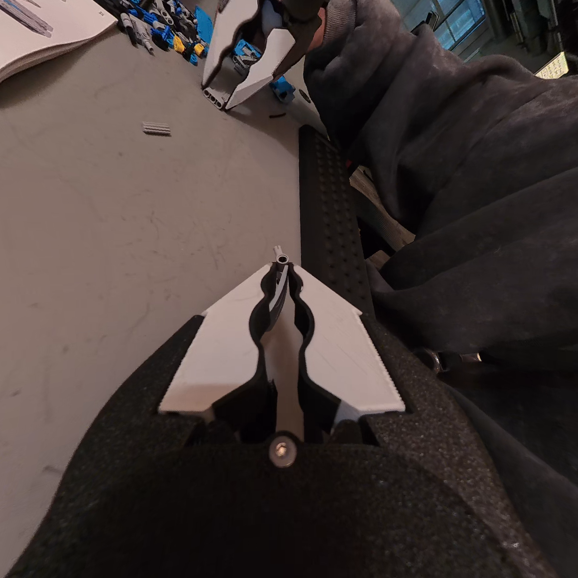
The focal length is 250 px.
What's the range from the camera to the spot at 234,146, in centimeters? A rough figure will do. 28
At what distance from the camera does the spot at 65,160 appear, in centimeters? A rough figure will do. 15
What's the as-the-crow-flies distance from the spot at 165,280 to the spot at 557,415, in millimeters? 309
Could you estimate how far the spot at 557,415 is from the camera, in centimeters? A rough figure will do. 20
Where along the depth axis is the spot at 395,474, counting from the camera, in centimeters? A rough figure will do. 5
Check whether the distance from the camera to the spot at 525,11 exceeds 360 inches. nope
